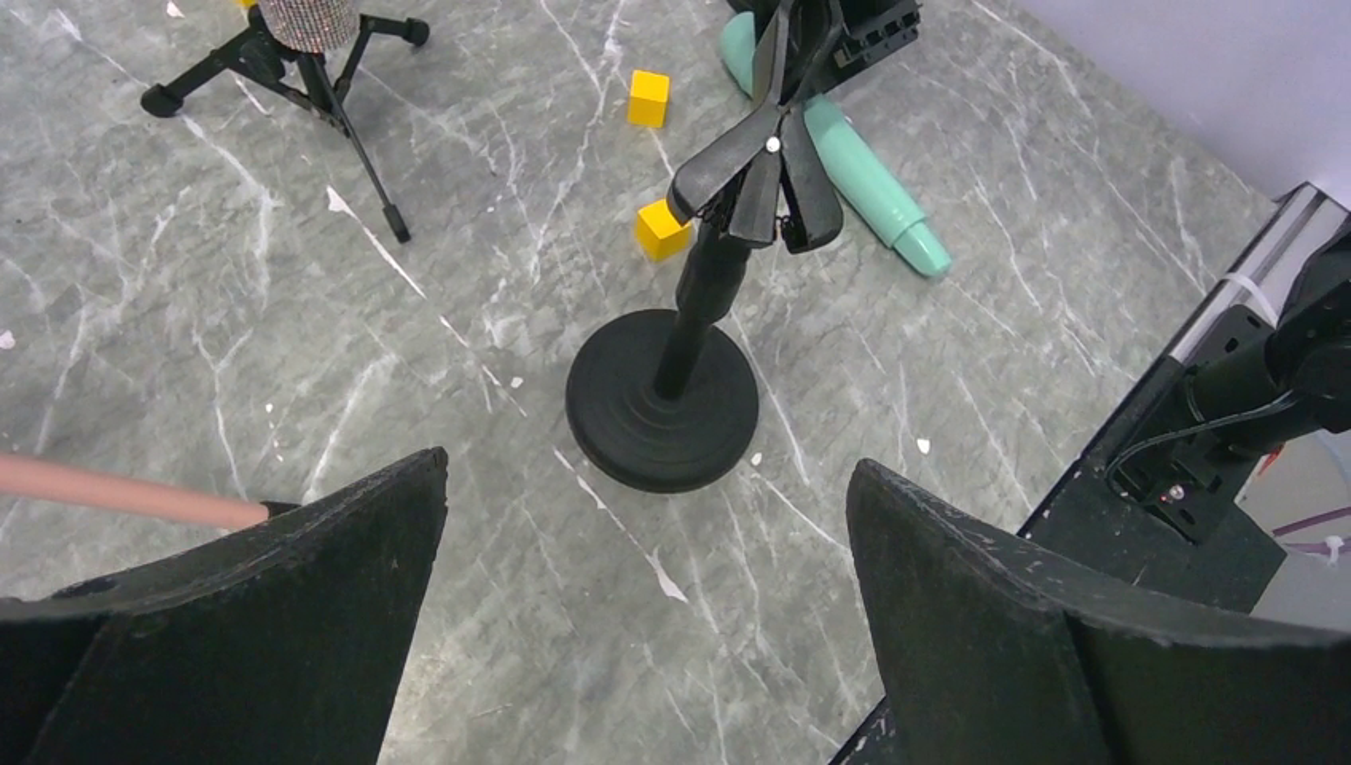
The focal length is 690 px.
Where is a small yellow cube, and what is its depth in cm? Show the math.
Position in the image: (649, 96)
Edge pixels: (644, 124), (653, 74)
Apparent size = √((653 - 644)² + (124 - 74)²) = 51 px
Real size ≈ 3.3 cm
Depth = focal length × real size / apparent size = 690 × 3.3 / 51 = 44.6 cm
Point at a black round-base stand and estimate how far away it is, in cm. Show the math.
Position in the image: (663, 394)
Edge pixels: (629, 314), (750, 439)
Apparent size = √((750 - 629)² + (439 - 314)²) = 174 px
Real size ≈ 10.1 cm
Depth = focal length × real size / apparent size = 690 × 10.1 / 174 = 40.1 cm
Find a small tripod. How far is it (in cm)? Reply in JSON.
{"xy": [250, 54], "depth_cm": 36.2}
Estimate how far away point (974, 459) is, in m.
0.42
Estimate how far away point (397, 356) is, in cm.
38.3
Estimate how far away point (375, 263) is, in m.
0.40
